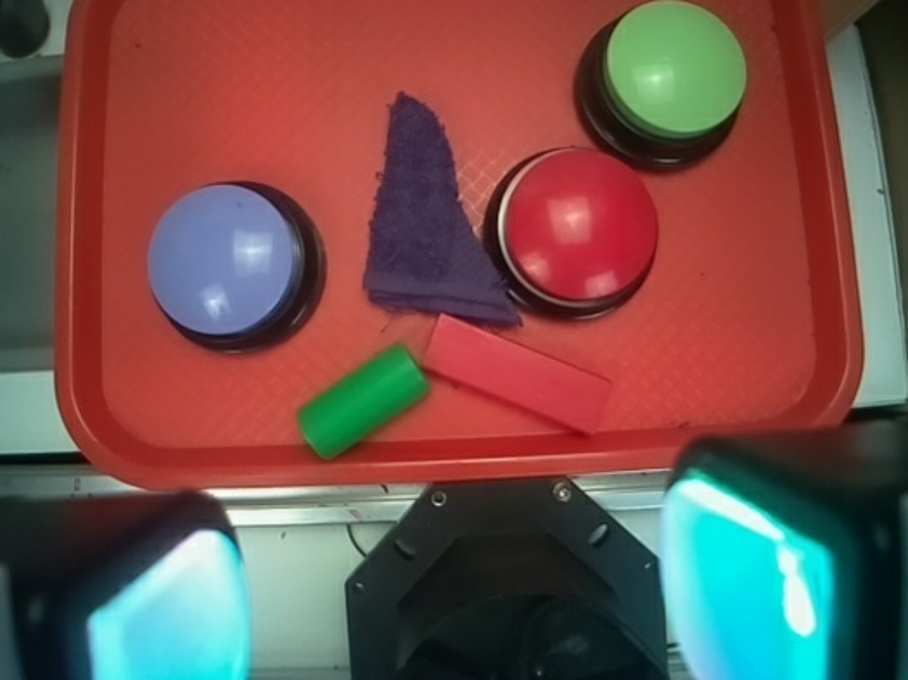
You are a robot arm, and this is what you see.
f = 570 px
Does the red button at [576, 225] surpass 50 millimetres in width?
yep
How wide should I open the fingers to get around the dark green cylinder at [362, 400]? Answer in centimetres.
approx. 2.9 centimetres
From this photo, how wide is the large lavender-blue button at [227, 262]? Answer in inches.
approx. 2.7 inches
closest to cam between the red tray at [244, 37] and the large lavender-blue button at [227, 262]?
the large lavender-blue button
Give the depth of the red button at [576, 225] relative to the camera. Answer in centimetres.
approx. 25.8 centimetres
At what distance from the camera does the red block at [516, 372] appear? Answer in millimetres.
approx. 281 millimetres
